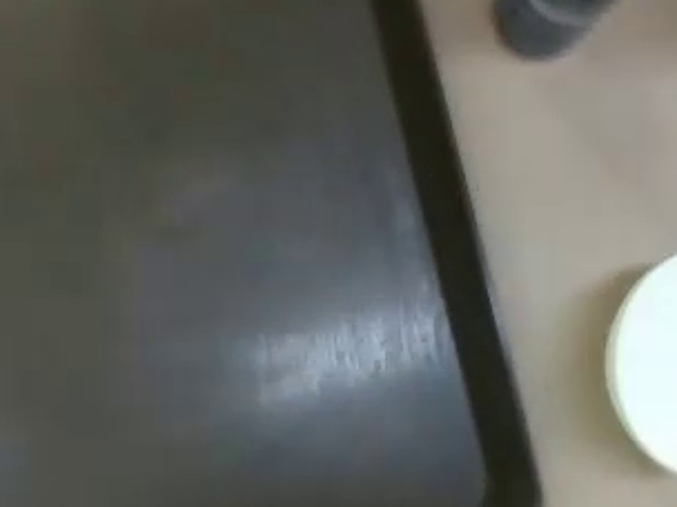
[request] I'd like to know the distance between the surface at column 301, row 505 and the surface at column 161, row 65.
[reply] Roughly 221 mm in a straight line.
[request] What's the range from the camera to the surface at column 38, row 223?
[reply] Looks like 369 mm.
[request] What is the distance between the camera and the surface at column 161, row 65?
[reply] It's roughly 386 mm from the lens.
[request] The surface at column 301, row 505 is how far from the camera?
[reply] Somewhere near 364 mm.
